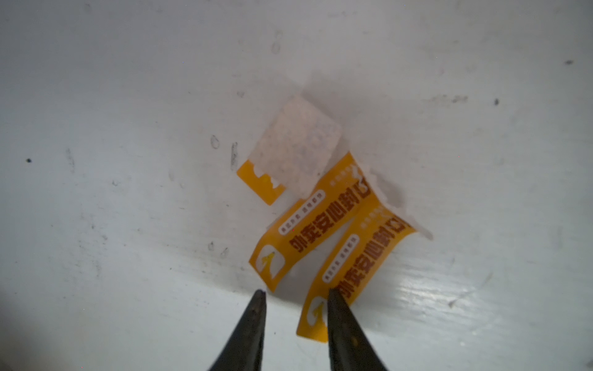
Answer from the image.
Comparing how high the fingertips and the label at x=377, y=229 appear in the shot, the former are lower.
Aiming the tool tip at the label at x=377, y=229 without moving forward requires 3.3 centimetres right and 3.4 centimetres up.
